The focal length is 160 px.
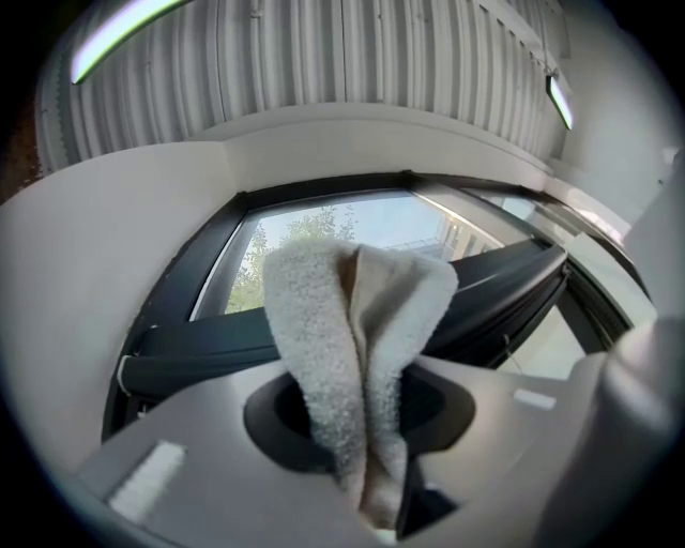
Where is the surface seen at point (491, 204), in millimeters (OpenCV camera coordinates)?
(498, -229, 429)

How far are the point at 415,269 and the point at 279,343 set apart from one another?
0.085 m

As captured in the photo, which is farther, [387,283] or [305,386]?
[387,283]

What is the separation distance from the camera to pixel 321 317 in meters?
0.072

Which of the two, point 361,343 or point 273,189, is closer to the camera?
point 361,343

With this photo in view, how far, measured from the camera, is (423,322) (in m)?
0.080

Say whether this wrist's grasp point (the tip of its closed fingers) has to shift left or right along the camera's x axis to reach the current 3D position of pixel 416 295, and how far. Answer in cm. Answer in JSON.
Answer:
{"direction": "right", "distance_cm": 3.0}

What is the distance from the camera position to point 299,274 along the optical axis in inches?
3.00

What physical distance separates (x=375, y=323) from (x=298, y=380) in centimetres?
5.0

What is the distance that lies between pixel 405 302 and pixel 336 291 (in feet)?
0.125

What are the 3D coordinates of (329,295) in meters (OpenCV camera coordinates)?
(-0.009, 0.012, 0.076)

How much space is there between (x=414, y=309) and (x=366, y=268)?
3.5 centimetres

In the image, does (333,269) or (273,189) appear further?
(273,189)

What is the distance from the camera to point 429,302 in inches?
3.26

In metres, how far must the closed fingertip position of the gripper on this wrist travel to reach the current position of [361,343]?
0.033

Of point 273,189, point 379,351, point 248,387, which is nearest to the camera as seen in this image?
point 248,387

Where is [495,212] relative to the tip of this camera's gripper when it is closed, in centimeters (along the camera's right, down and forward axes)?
(48.6, -25.1, 30.7)

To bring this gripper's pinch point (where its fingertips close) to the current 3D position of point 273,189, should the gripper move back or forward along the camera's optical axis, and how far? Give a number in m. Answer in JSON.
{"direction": "forward", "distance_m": 0.587}

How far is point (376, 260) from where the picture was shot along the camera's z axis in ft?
0.306

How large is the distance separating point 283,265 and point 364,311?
50mm

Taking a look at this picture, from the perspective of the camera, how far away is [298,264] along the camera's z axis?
7.8 centimetres

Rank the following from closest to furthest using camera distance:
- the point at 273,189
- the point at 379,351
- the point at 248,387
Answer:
the point at 248,387 → the point at 379,351 → the point at 273,189

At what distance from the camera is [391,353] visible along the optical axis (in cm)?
7.6

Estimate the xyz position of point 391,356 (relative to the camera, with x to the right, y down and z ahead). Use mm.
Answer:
(22, 44, 75)

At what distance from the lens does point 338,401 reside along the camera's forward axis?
0.208 ft

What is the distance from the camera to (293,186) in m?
0.714
